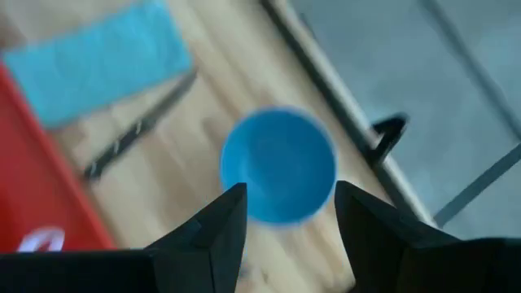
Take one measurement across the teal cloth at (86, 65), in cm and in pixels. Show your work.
True size ≈ 22.1 cm
Edges: (23, 92), (175, 28)
Size in the image = √((175 - 23)² + (92 - 28)²) = 165 px
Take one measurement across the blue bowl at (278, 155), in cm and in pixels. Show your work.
True size ≈ 14.7 cm
Edges: (238, 124), (320, 207)
Size in the image = √((320 - 238)² + (207 - 124)²) = 117 px
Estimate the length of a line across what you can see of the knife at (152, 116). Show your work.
True size ≈ 20.7 cm
Edges: (86, 178), (196, 76)
Size in the image = √((196 - 86)² + (178 - 76)²) = 150 px
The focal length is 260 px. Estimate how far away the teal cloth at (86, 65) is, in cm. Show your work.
Distance from the camera = focal length · true size / size in the image = 260 · 22.1 / 165 = 34.8 cm
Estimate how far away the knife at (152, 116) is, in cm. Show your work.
Distance from the camera = focal length · true size / size in the image = 260 · 20.7 / 150 = 35.9 cm
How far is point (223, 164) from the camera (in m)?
0.323
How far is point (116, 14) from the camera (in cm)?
39.0
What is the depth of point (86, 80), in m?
0.368
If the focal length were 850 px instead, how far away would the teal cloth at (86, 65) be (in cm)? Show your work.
Distance from the camera = focal length · true size / size in the image = 850 · 22.1 / 165 = 113.8 cm
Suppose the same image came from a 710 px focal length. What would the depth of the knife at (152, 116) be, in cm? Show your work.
Distance from the camera = focal length · true size / size in the image = 710 · 20.7 / 150 = 98.0 cm
